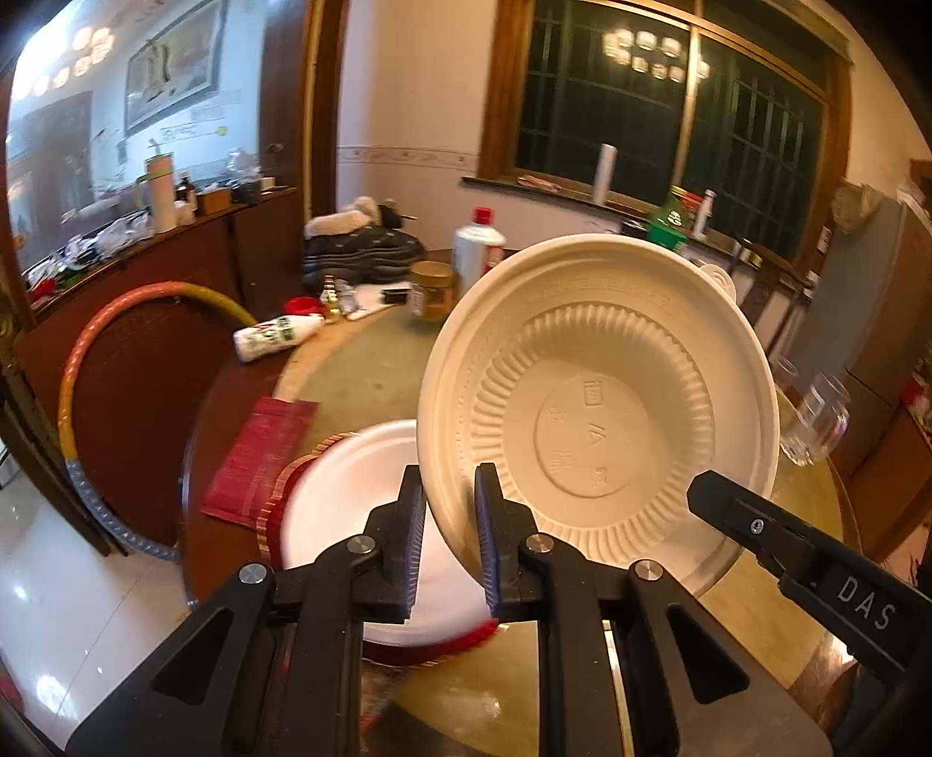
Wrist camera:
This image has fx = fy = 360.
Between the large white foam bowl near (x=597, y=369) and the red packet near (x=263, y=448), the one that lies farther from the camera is the red packet.
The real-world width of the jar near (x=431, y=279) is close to 0.067 metres.
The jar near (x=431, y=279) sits 0.534 metres from the camera.
